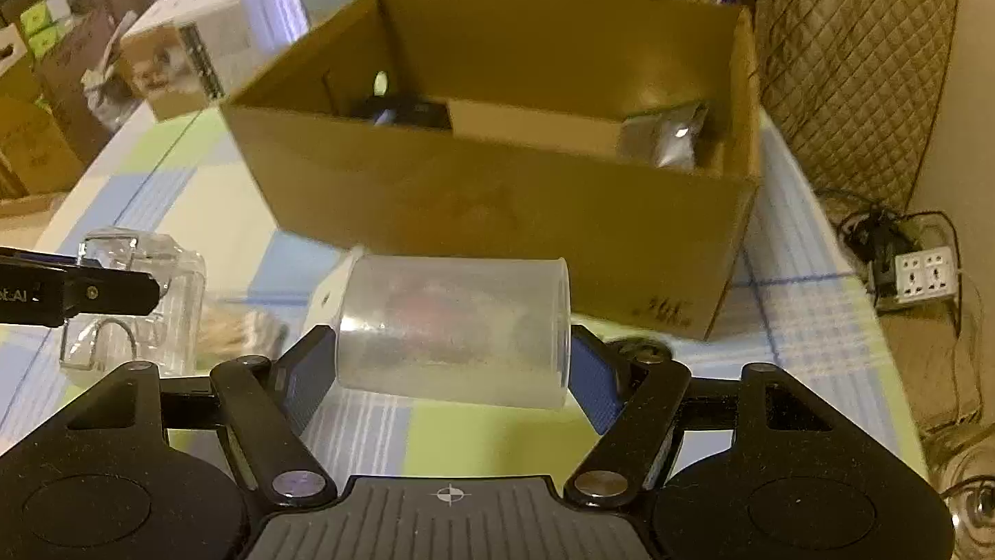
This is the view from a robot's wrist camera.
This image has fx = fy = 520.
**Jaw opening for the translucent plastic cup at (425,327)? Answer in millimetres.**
That'd be about 42 mm.

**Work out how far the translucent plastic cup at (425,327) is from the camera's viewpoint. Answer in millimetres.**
That's 137 mm.

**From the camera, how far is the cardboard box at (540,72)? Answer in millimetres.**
The cardboard box at (540,72) sits about 450 mm away.

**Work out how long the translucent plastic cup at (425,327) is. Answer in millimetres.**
64 mm end to end.

